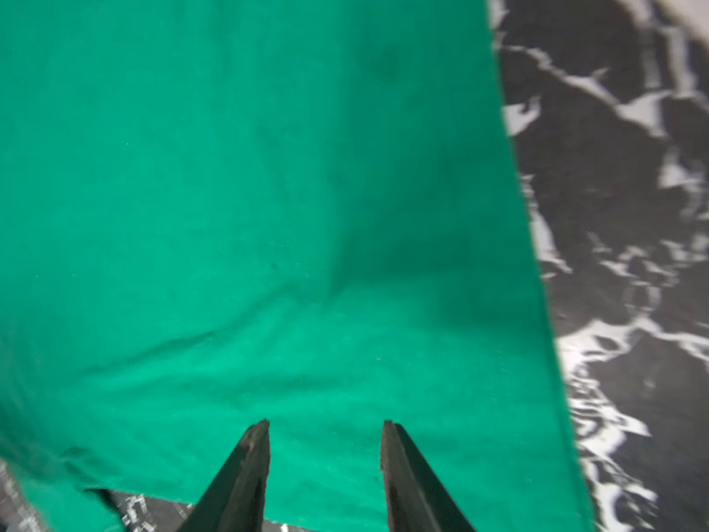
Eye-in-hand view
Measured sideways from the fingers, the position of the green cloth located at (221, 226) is 5.5 cm to the left.
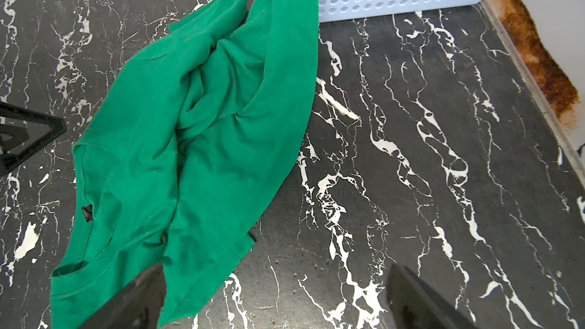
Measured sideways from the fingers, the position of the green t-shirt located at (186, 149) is 11.7 cm to the left.
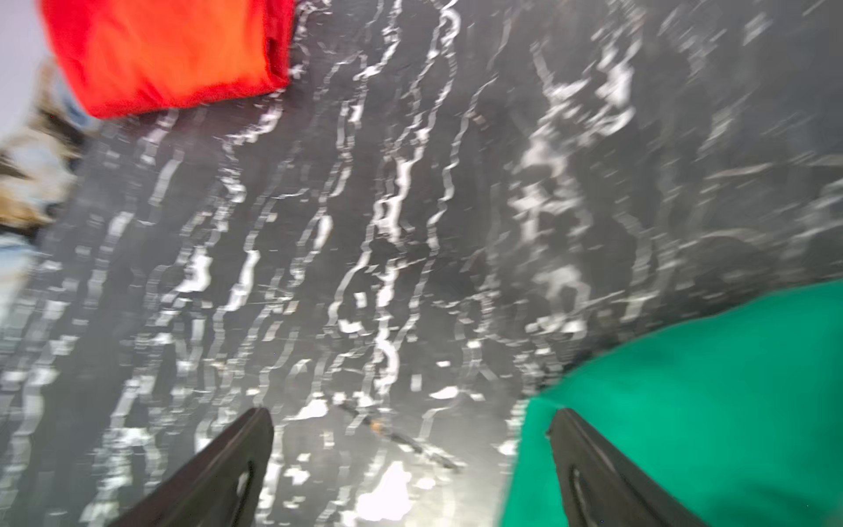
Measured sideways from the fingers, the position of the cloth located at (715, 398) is 15.4 cm to the right.
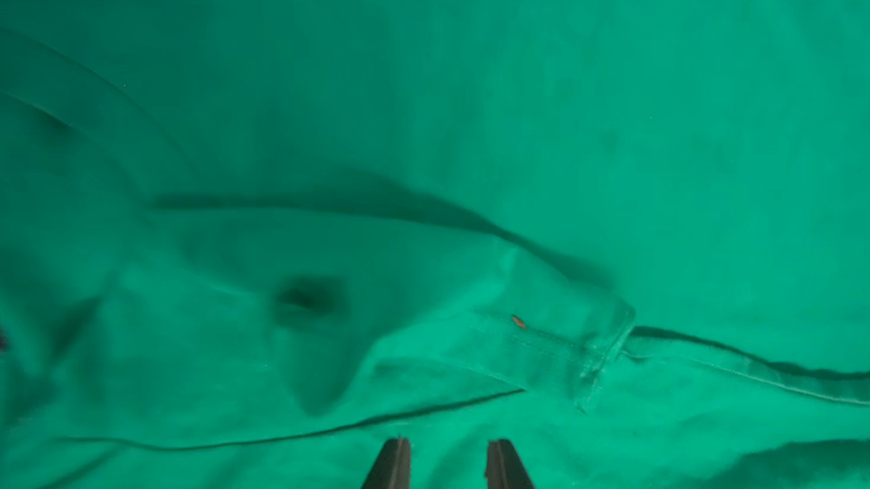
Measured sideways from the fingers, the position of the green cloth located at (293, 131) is 5.7 cm to the left.
